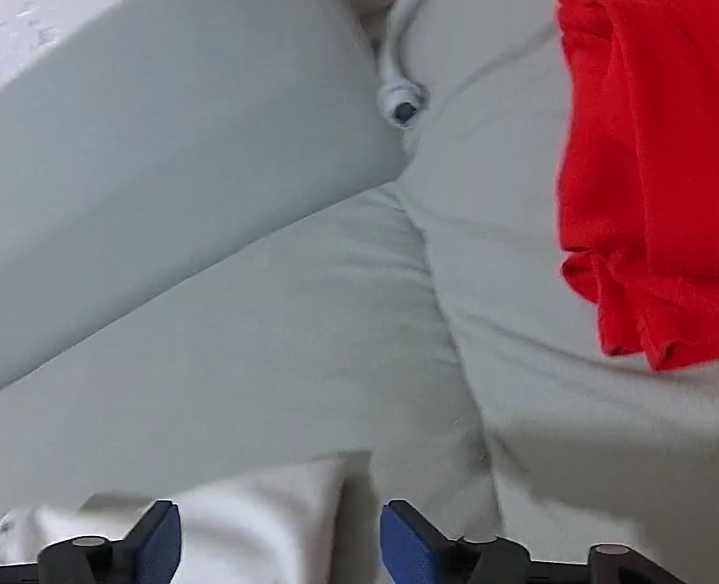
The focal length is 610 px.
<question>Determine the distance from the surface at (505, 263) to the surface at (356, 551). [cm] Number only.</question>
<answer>16.5</answer>
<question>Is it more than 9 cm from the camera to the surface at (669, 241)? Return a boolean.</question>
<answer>True</answer>
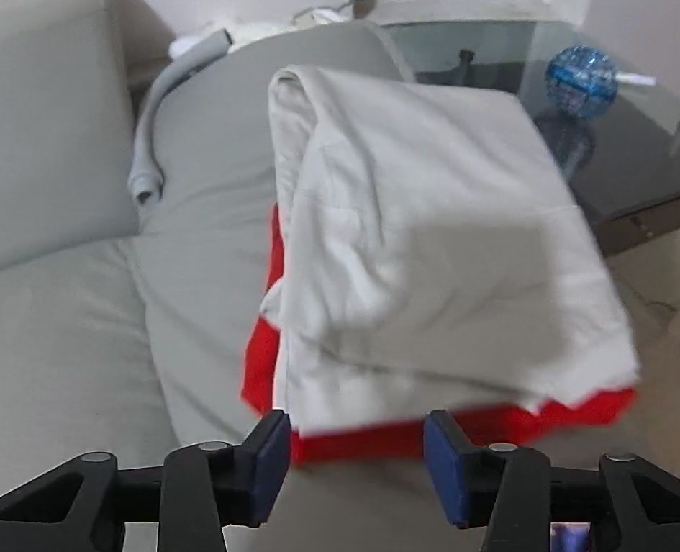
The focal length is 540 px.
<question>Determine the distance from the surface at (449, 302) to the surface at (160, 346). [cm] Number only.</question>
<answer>26.9</answer>
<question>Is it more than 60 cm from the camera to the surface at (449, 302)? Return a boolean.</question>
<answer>False</answer>
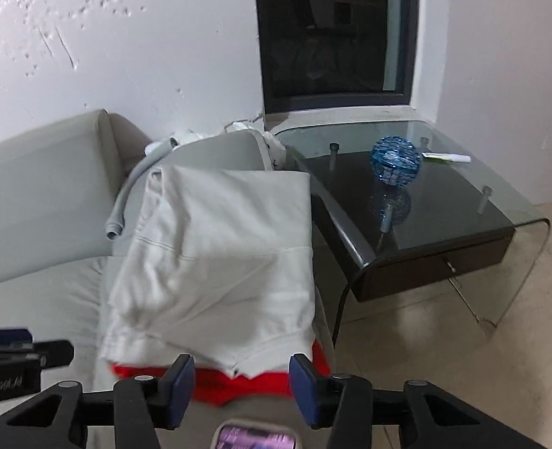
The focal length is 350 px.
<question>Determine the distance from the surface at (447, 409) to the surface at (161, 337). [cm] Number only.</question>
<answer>28.0</answer>
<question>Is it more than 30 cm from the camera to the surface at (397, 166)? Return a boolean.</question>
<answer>True</answer>
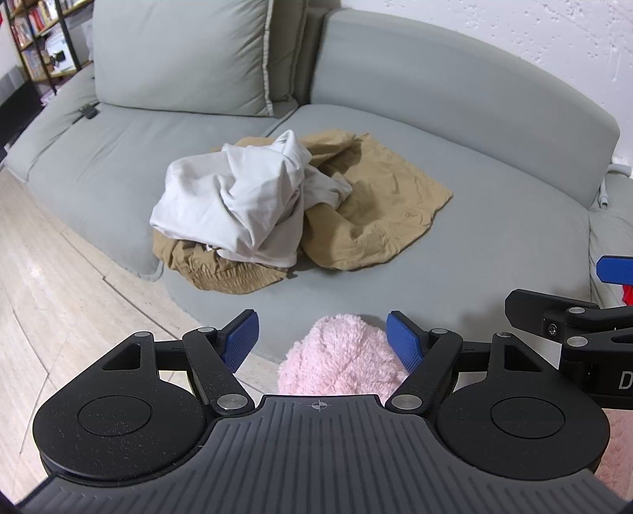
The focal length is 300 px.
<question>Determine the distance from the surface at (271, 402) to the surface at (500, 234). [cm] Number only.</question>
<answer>58.8</answer>
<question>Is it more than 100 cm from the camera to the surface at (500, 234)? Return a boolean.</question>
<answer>False</answer>
